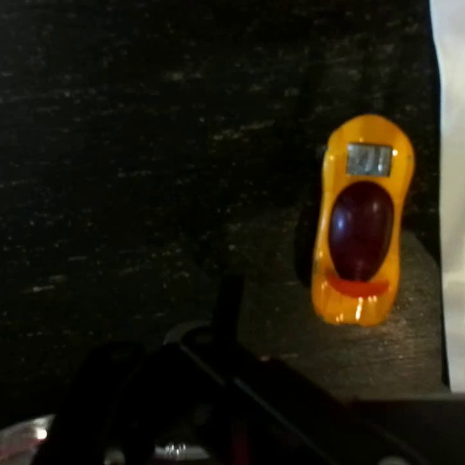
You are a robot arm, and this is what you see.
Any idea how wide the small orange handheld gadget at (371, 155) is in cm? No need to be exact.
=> 3 cm
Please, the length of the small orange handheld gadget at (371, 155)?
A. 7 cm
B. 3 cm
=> A. 7 cm
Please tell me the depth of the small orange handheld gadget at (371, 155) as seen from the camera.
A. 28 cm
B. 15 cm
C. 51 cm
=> B. 15 cm
